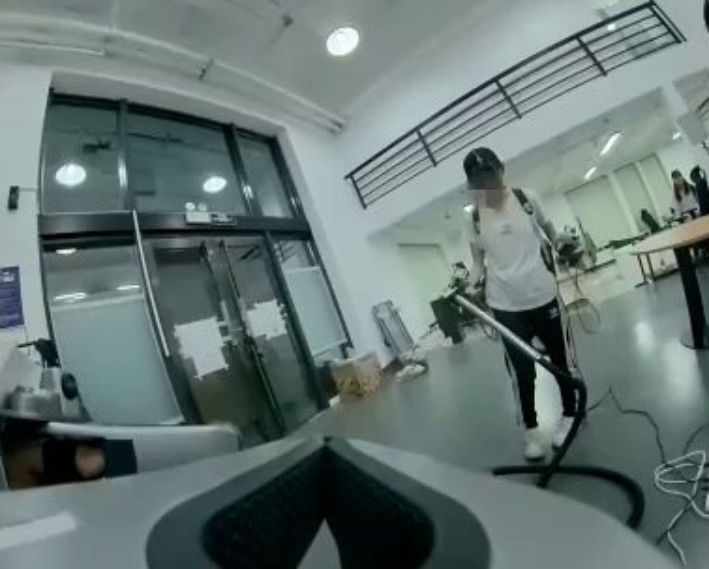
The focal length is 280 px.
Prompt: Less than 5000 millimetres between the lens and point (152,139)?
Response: Yes.

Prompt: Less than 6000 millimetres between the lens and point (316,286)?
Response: Yes.

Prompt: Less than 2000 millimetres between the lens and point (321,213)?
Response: No.

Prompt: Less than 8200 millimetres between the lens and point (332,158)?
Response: Yes.

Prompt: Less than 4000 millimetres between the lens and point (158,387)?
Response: Yes.

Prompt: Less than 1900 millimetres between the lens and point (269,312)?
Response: No.

